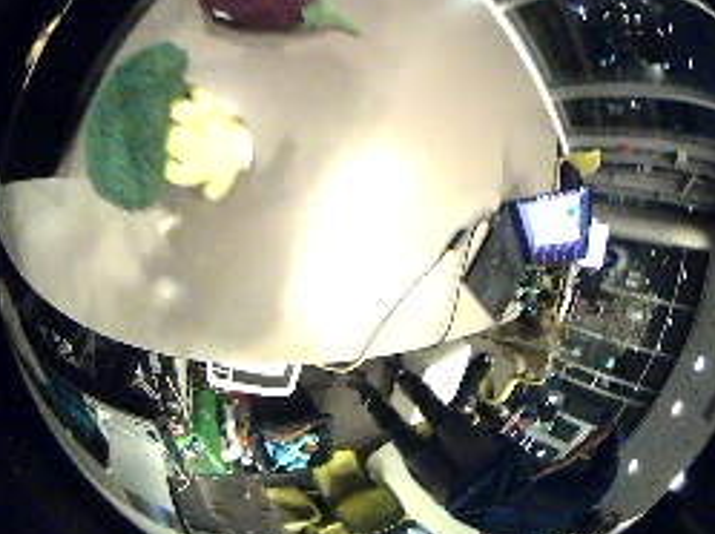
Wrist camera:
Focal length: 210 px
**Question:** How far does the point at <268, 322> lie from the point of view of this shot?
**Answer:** 28.0cm

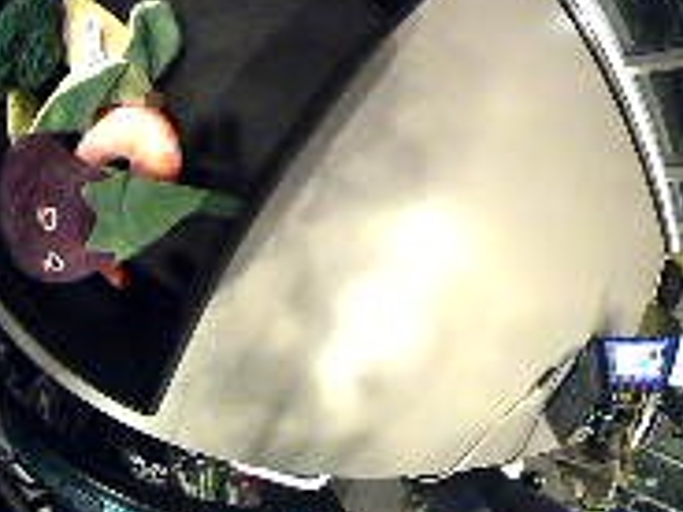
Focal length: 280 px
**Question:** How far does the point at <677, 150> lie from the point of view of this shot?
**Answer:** 120.2cm

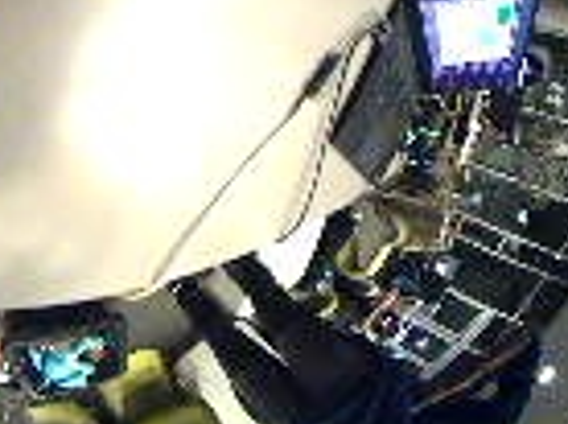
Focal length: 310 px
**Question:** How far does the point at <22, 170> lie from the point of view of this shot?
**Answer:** 15.6cm

